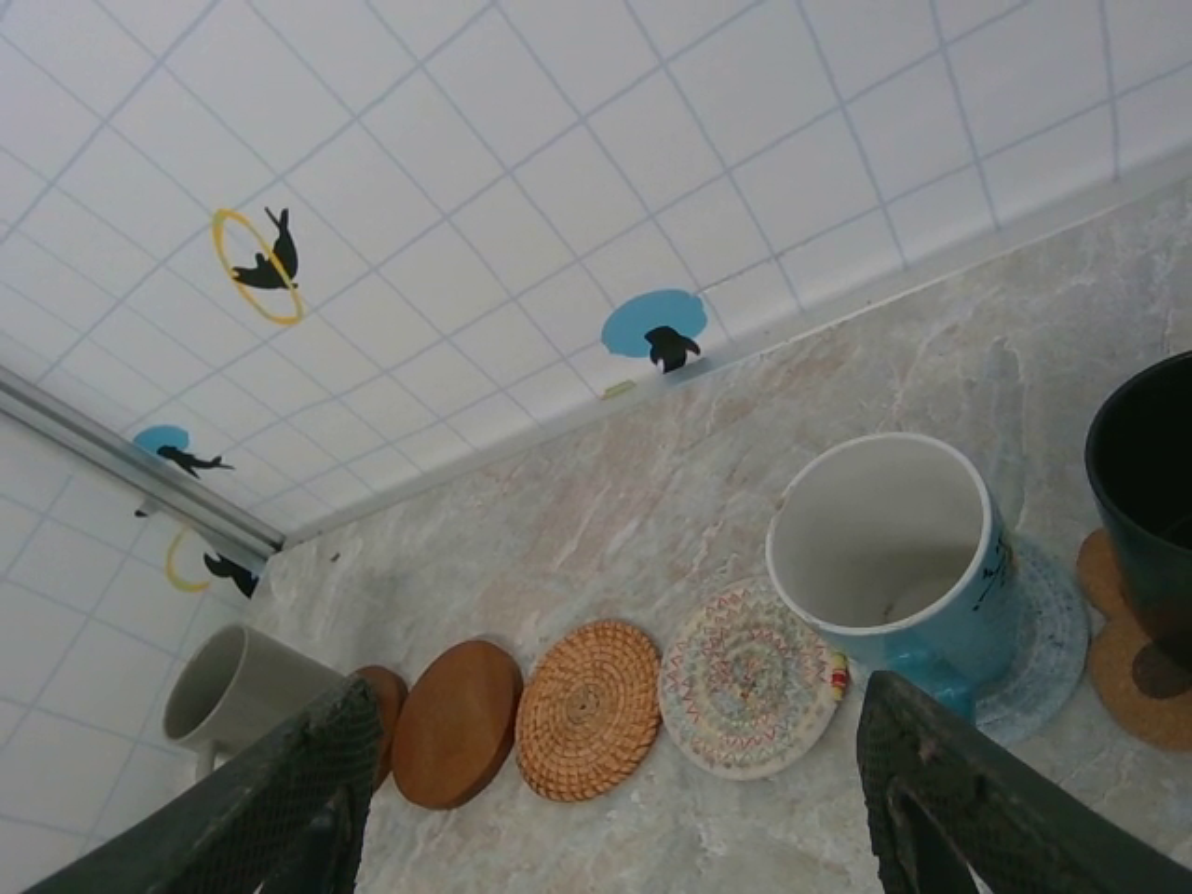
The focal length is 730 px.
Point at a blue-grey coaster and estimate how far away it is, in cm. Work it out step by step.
Pixel: (1047, 643)
Edge pixels: (1019, 742), (1056, 560)
Size in pixels = √((1056 − 1019)² + (742 − 560)²) = 186 px
Real size ≈ 8.1 cm
Distance from the camera = focal length × real size ÷ size in pixels = 730 × 8.1 ÷ 186 = 31.8 cm
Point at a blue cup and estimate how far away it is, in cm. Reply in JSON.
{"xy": [894, 561], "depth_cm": 32.6}
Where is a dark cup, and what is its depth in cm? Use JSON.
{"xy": [1146, 485], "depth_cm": 26.8}
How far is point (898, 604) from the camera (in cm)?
34.2
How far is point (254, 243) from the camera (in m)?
0.56
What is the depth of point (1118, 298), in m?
0.38
